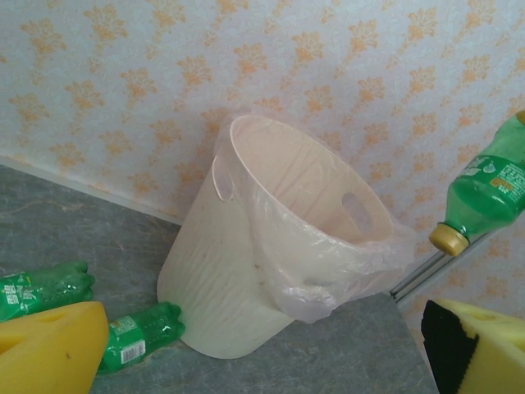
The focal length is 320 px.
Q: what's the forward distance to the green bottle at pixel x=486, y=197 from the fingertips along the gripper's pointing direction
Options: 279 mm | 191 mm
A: 191 mm
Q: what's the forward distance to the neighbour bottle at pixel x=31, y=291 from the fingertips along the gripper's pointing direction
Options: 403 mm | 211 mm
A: 211 mm
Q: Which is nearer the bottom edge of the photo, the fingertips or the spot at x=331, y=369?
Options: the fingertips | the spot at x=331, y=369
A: the spot at x=331, y=369
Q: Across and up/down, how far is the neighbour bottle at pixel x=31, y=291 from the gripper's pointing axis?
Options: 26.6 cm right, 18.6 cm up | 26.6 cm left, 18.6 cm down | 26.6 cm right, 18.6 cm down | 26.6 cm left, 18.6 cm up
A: 26.6 cm left, 18.6 cm down
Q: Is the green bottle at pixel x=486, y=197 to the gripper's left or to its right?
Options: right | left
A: right
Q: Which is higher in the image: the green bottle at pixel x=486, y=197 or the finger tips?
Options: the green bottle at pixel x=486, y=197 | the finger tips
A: the green bottle at pixel x=486, y=197
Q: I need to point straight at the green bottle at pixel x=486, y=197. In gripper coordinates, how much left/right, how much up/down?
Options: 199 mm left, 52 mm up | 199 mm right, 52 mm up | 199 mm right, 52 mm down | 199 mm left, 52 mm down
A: 199 mm right, 52 mm down
